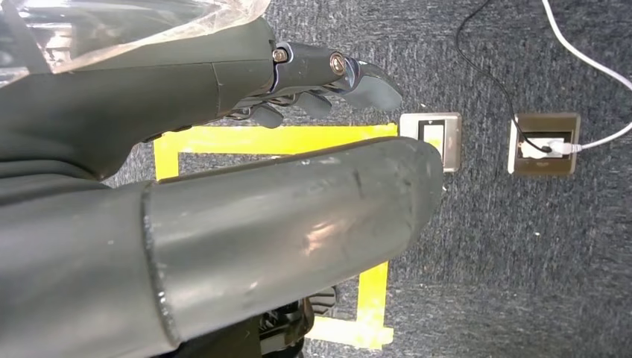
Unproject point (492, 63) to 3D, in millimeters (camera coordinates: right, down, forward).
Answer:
(337, -230, 619)

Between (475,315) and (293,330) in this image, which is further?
(475,315)

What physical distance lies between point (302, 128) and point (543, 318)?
0.659 meters

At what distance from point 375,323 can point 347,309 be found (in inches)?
2.80

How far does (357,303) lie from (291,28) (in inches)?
24.50

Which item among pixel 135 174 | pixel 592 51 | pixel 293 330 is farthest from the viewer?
pixel 135 174

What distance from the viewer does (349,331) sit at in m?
0.753

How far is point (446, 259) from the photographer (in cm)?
69.3

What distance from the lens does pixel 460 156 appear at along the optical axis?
654 millimetres

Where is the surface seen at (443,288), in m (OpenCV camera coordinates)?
(0.274, 0.234, 0.704)

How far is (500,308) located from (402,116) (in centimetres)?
46.7

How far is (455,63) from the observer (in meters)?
0.629

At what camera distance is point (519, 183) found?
25.38 inches

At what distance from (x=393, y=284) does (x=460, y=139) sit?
0.345 meters

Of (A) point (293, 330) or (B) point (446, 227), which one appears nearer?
(A) point (293, 330)

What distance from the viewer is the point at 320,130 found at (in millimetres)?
687

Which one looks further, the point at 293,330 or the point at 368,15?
the point at 368,15

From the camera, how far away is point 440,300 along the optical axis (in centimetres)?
70.9

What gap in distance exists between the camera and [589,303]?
2.177 ft

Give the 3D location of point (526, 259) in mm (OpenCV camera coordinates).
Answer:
(436, 163, 667)

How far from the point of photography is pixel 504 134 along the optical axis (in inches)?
24.99

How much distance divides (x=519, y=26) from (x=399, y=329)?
67.6cm

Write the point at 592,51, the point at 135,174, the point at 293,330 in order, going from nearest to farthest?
the point at 293,330
the point at 592,51
the point at 135,174
